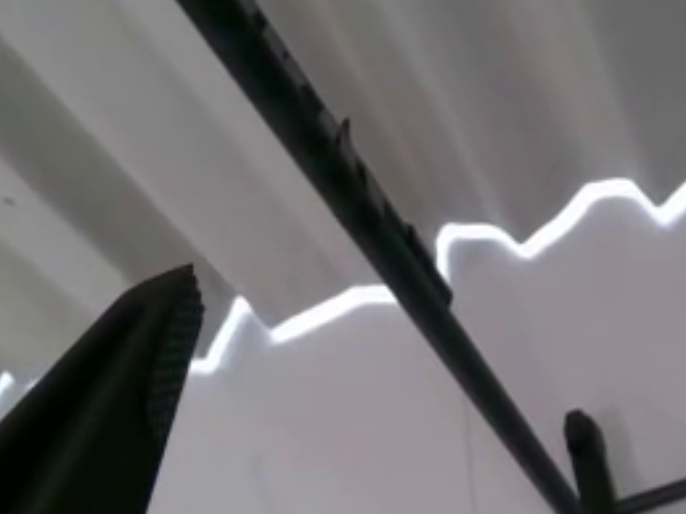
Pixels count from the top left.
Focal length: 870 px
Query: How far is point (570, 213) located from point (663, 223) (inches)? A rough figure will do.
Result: 5 inches
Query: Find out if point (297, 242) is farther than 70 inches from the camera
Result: no
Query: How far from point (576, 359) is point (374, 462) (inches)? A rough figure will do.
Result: 10 inches
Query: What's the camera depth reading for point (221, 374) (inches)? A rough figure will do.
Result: 47 inches
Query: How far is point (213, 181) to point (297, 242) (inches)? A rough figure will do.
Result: 5 inches
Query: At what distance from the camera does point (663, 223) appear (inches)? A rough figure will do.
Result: 40 inches
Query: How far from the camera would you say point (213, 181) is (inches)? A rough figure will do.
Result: 41 inches
